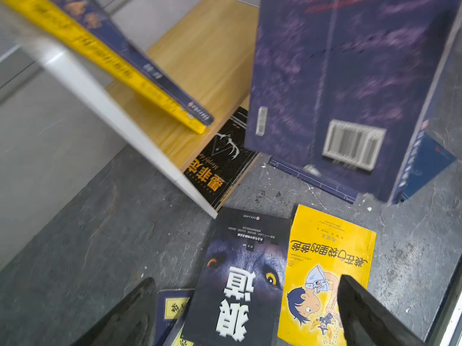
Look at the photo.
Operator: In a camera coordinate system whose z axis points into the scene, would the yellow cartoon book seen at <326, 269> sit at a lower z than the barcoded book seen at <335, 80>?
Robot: no
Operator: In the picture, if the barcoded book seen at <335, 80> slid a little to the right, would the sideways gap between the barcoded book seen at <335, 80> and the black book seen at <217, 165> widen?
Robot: yes
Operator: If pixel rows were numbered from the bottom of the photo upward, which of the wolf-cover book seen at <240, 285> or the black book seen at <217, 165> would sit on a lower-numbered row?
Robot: the wolf-cover book
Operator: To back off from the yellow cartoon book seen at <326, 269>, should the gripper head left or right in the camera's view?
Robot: left
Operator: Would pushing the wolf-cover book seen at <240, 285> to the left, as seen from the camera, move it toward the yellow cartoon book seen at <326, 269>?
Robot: no
